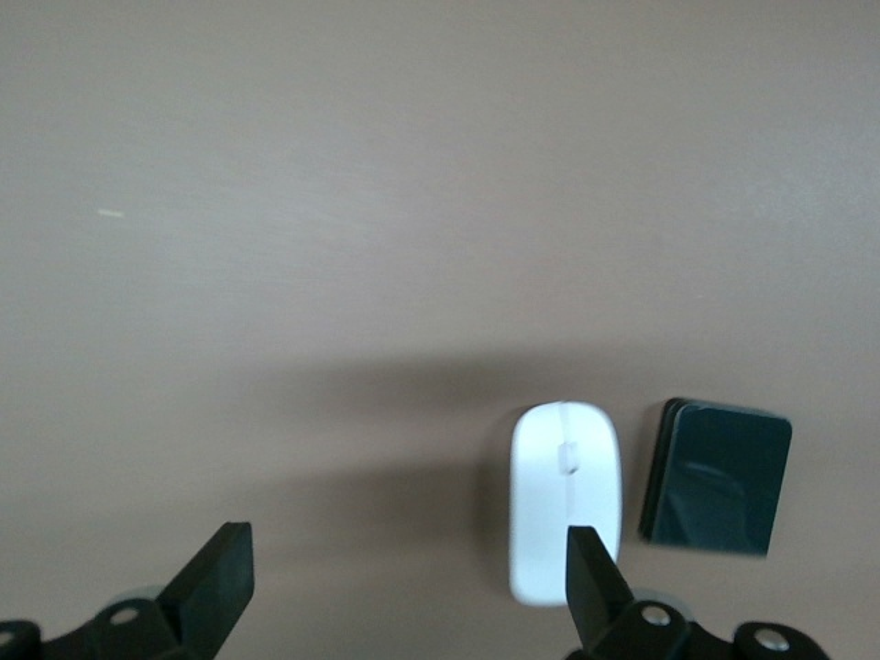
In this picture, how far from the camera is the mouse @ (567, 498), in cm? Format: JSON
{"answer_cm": 28.6}
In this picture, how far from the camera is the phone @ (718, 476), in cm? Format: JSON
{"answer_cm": 29.6}
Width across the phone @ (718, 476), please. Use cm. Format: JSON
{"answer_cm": 7.5}
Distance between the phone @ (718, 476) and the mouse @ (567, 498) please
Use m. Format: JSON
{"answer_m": 0.089}
